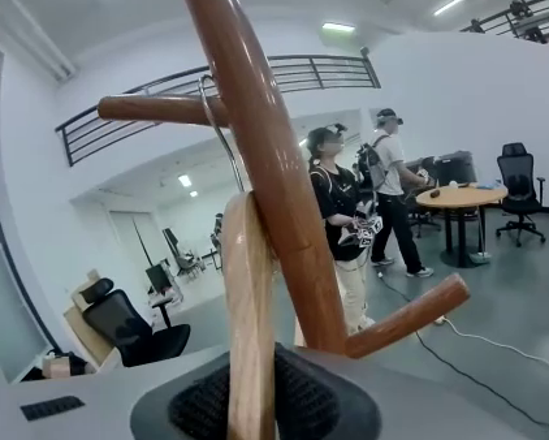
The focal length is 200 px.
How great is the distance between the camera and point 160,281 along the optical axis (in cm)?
397.4

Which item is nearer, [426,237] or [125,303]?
[125,303]

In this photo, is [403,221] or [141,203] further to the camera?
[141,203]

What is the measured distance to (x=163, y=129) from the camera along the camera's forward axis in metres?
2.801

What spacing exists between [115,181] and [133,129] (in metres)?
0.916

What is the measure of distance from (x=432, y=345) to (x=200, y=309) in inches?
135.07

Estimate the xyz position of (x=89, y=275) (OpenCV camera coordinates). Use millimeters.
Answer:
(-2722, 735, 2119)

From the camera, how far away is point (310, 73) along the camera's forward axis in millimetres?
3724

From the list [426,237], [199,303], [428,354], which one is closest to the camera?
[428,354]

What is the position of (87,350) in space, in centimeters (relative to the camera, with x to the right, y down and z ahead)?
(-215.8, 145.0, 139.5)

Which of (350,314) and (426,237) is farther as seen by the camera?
(426,237)

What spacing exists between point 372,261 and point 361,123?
11.007 ft

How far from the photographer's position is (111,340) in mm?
1163

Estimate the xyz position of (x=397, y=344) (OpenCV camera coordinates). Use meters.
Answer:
(1.008, 0.957, 1.258)

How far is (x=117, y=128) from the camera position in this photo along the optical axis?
2.591 meters

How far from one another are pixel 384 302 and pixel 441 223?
97.61 inches

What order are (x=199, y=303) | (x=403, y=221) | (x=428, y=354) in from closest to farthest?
(x=428, y=354) → (x=403, y=221) → (x=199, y=303)

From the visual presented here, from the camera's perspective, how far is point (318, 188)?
4.224ft

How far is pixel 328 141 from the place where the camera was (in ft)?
4.406

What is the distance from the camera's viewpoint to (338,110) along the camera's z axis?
385.0cm

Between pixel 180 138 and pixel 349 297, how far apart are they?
10.442 ft

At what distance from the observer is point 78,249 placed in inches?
83.24

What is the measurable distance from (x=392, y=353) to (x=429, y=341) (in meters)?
0.324
